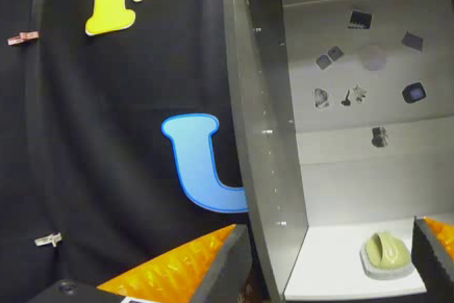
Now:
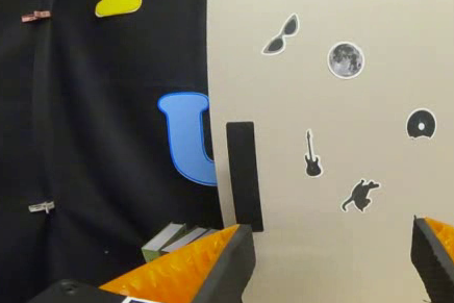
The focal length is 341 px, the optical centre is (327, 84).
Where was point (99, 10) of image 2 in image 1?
[90, 28]
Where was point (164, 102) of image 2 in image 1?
[168, 126]
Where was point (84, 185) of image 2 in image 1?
[90, 216]
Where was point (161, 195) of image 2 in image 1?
[172, 223]
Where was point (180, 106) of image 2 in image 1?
[186, 130]
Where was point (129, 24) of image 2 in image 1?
[123, 42]
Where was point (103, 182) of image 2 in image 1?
[110, 213]
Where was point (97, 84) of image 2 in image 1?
[94, 109]
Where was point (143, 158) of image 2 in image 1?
[150, 187]
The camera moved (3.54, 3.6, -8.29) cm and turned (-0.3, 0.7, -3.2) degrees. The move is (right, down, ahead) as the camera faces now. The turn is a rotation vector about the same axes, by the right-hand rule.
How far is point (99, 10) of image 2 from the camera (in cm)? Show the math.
Match in image 1: (90, 28)
Lens distortion: too large to triangulate
Estimated depth: about 84.1 cm
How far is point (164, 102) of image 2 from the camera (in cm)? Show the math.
Match in image 1: (168, 126)
Lens distortion: too large to triangulate
Estimated depth: about 84.7 cm
